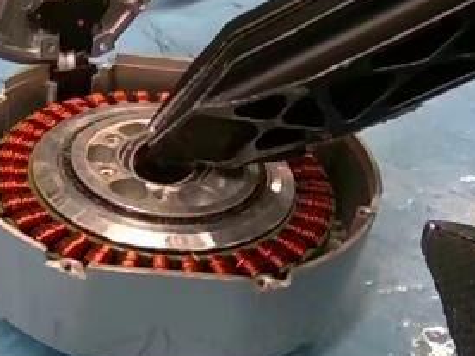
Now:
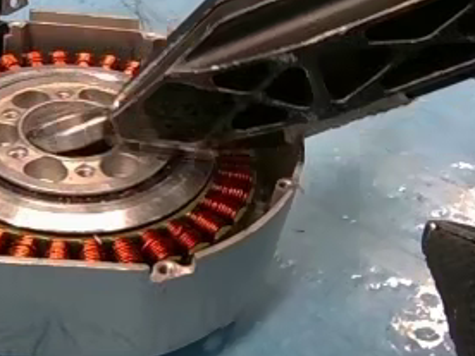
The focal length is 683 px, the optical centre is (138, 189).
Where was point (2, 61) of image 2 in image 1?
[92, 98]
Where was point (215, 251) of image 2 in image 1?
[309, 266]
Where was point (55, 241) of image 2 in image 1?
[157, 257]
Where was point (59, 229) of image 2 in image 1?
[159, 246]
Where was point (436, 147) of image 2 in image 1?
out of view
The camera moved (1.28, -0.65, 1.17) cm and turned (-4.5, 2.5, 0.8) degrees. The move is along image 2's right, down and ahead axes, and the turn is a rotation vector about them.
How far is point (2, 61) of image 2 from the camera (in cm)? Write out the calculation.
Same point in image 1: (92, 98)
Lens distortion: small
Corrected for the turn = (92, 98) rotated by (4.5, -2.5, -0.8) degrees = (59, 43)
Parallax in x = 59 - 2 = 57 px
Pixels from centre = 59 - 138 = -79 px
Depth = (focal length × move right - pixels from centre × move ahead) / parallax = (683 × 1.28 - (-79) × 1.17) / 57 = (874.24 - (-92.43)) / 57 = 966.67 / 57 = 17.0 cm
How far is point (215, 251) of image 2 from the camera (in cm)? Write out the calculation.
Same point in image 1: (309, 266)
Lens distortion: small
Corrected for the turn = (309, 266) rotated by (4.5, -2.5, -0.8) degrees = (277, 209)
Parallax in x = 277 - 215 = 62 px
Pixels from centre = 277 - 138 = 139 px
Depth = (focal length × move right - pixels from centre × move ahead) / parallax = (683 × 1.28 - 139 × 1.17) / 62 = (874.24 - 162.63) / 62 = 711.61 / 62 = 11.5 cm
